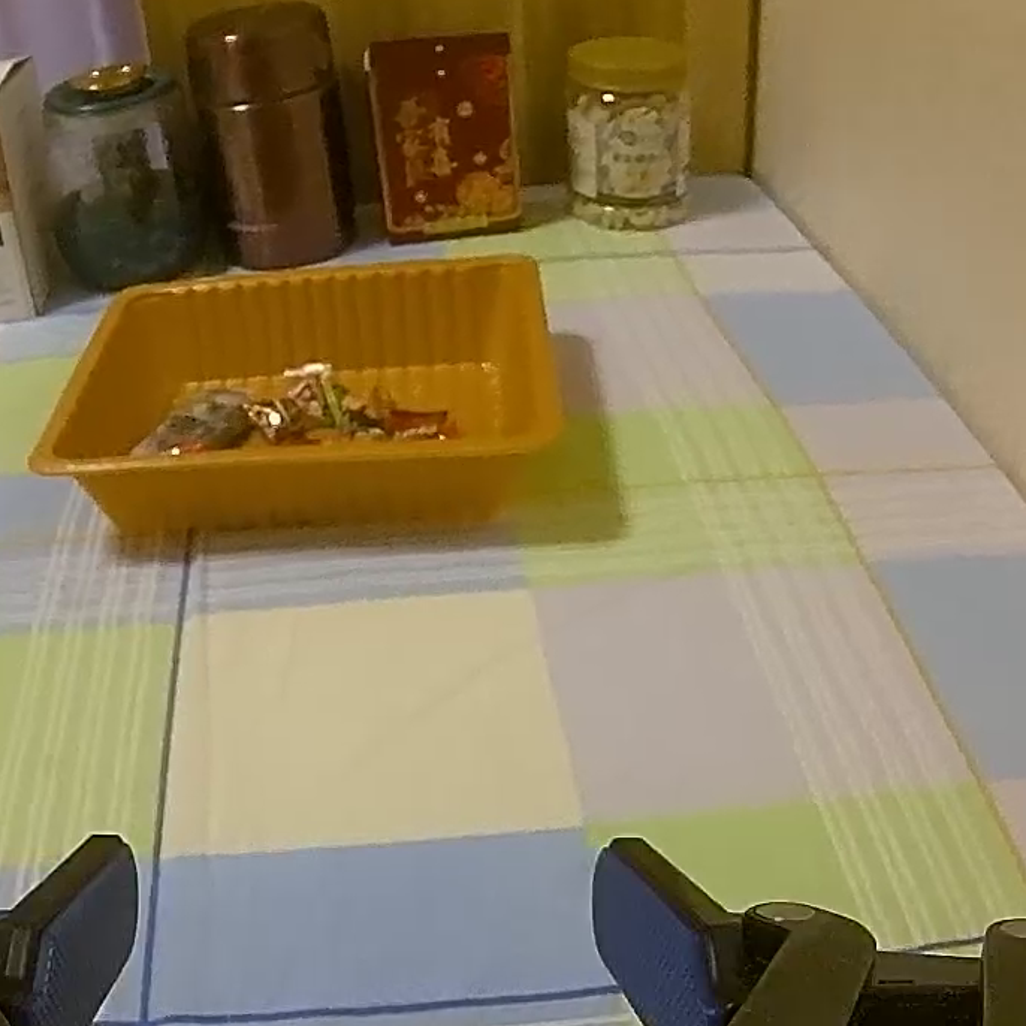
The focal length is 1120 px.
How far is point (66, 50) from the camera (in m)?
1.547
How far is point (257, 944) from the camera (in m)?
0.406
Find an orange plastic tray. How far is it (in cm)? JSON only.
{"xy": [455, 335], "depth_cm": 69.3}
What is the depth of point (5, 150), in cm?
73.9
